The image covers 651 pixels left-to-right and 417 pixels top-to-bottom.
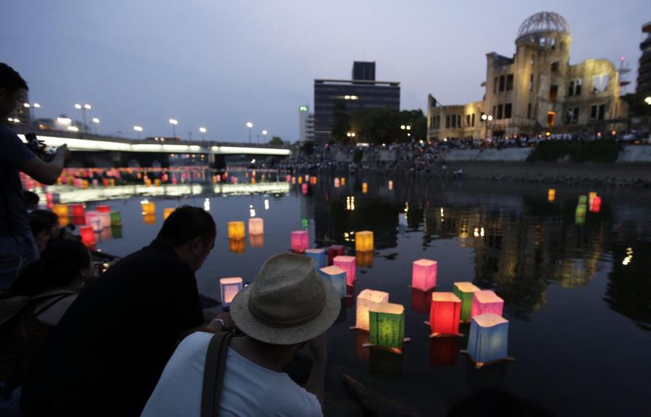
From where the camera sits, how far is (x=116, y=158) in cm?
6519

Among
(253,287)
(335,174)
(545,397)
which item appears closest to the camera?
(253,287)

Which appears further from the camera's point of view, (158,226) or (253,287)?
(158,226)

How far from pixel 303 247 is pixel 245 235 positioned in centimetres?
297

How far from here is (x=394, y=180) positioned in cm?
3431

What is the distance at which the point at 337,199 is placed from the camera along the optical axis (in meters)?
20.3

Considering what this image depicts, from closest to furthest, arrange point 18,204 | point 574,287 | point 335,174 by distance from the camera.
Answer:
1. point 18,204
2. point 574,287
3. point 335,174

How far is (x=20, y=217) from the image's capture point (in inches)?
123

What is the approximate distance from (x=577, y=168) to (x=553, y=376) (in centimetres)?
3338

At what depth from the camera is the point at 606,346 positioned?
188 inches

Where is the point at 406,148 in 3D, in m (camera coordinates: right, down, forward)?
(12.45, -9.31, 52.84)

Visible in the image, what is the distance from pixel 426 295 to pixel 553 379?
2.59 meters

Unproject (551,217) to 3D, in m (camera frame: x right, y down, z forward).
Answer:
(9.29, 0.36, 14.08)

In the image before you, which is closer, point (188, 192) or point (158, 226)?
point (158, 226)

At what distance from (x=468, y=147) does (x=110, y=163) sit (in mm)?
71365

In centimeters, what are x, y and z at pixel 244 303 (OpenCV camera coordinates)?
(-38, 45, 162)

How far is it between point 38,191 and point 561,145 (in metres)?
43.3

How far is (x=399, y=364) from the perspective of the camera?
4449 mm

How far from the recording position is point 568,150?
3167 centimetres

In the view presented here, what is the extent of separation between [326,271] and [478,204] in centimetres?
1423

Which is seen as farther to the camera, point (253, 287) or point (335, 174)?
point (335, 174)

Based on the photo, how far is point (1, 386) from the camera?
2.46m

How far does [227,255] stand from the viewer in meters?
9.05
